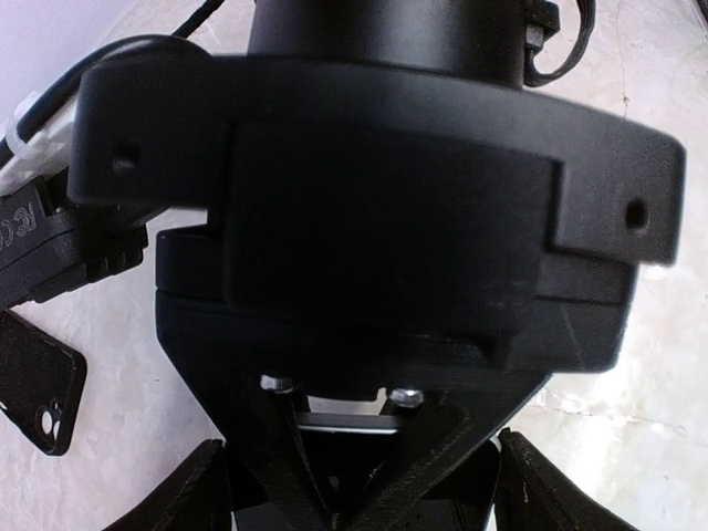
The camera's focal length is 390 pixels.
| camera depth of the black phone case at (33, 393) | 20.6cm. |
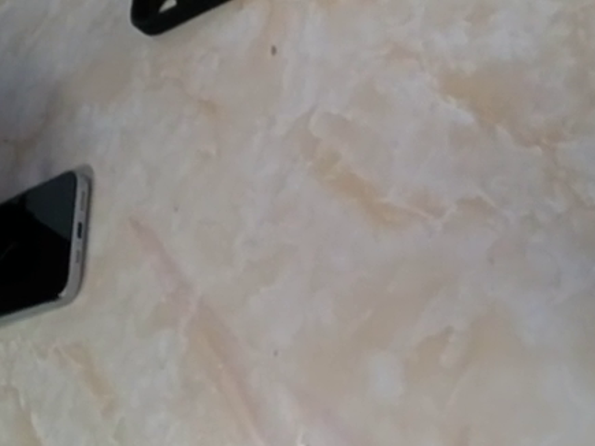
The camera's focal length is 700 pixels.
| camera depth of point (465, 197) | 22.3cm. |
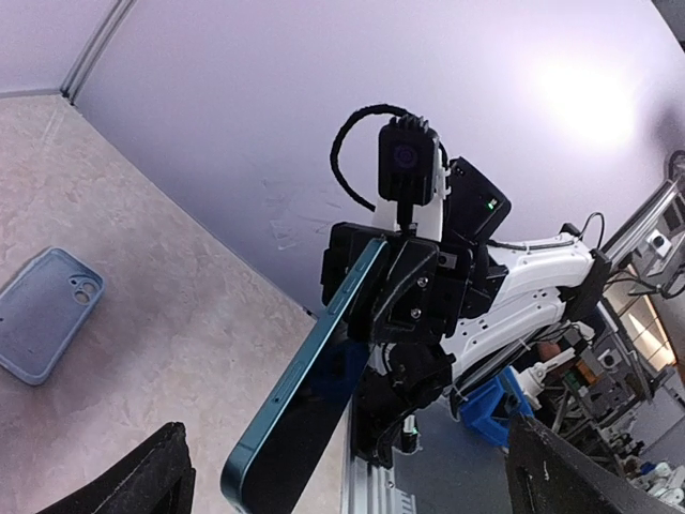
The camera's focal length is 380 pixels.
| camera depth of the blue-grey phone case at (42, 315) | 25.8cm. |
